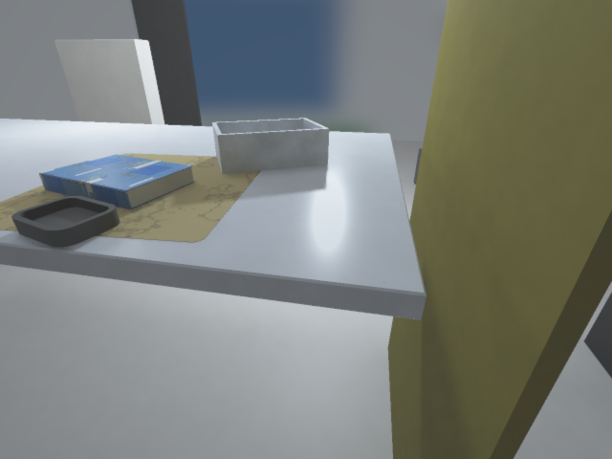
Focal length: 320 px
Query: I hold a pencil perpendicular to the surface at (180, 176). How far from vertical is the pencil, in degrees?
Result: 90°.
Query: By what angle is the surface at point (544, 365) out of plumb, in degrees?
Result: 0°.
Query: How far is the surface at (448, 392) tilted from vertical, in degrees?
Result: 0°.
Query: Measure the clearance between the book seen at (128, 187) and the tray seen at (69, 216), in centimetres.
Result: 2.3 cm.
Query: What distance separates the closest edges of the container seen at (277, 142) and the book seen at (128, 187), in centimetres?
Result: 5.2 cm.
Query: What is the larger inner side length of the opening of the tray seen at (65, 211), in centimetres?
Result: 8.0 cm.
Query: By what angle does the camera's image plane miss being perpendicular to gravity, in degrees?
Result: 63°.
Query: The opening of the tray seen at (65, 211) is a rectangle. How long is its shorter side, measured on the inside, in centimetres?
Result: 5.9 cm.
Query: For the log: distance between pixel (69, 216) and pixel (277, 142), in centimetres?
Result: 31.6 cm.
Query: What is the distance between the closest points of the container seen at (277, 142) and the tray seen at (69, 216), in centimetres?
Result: 19.6 cm.
